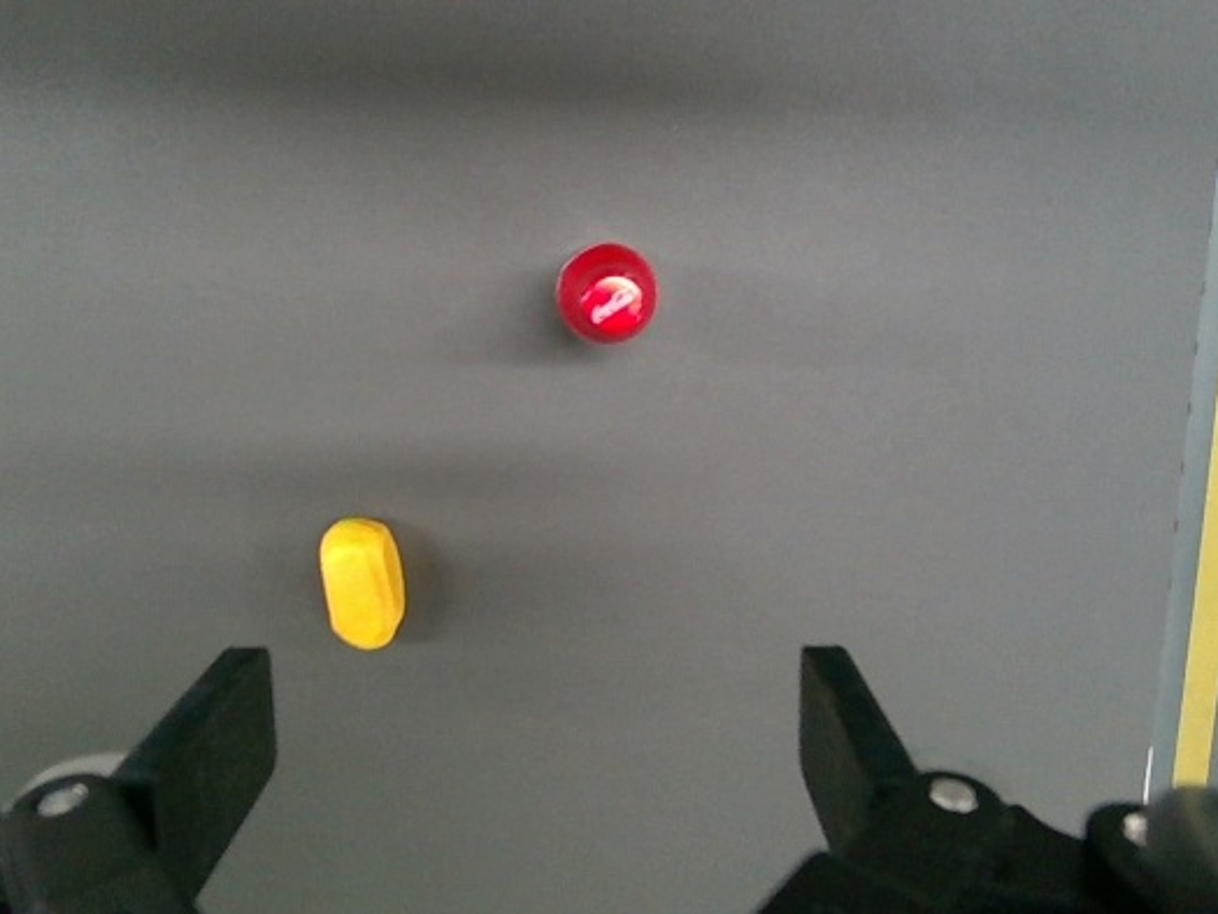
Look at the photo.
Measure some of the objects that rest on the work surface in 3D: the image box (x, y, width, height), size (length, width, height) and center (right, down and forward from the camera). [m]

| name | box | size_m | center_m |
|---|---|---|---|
| yellow plastic block | [318, 519, 89, 132] | [0.079, 0.045, 0.044] | [-0.150, 0.076, 0.564] |

